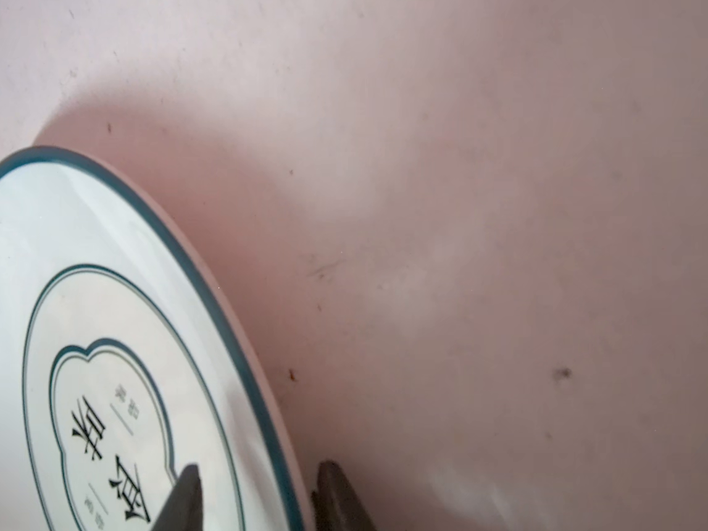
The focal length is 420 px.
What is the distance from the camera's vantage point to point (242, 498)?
0.101 metres

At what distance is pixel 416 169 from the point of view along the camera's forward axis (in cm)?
8.4

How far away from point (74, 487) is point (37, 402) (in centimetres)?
3.6

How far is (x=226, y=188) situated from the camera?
104 millimetres

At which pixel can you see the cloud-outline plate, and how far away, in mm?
(95, 394), 129 mm

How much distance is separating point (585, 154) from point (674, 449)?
0.140 feet

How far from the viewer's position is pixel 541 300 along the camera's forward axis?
0.080 metres

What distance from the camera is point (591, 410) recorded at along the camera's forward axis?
79mm

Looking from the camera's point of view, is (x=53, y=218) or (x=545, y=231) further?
(x=53, y=218)

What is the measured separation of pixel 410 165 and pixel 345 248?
2.1 cm

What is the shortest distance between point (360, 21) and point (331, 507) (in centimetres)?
8.9

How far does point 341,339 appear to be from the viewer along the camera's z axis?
3.79 inches

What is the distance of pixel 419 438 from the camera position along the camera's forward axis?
9.2cm

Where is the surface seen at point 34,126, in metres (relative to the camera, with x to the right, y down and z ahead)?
(-0.130, -0.054, 0.142)

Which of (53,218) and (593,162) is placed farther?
(53,218)

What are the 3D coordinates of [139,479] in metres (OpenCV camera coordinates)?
(-0.069, 0.065, 0.123)

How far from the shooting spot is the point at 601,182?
0.074 meters

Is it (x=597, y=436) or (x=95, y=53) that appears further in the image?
(x=95, y=53)
